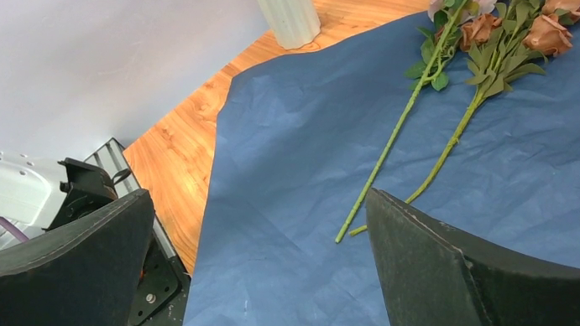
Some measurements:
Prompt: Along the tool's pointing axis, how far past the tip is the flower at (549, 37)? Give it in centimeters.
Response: It's 25.3 cm.

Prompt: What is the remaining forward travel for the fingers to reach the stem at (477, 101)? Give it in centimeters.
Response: Something like 21.5 cm.

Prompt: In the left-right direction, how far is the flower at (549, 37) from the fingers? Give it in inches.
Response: Estimate: 12.2 in to the right.

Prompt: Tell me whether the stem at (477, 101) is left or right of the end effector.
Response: I'm going with right.

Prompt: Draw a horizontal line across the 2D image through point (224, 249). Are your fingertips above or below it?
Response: The fingertips appear above point (224, 249) in the 2D image.

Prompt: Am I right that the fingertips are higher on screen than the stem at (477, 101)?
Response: No.

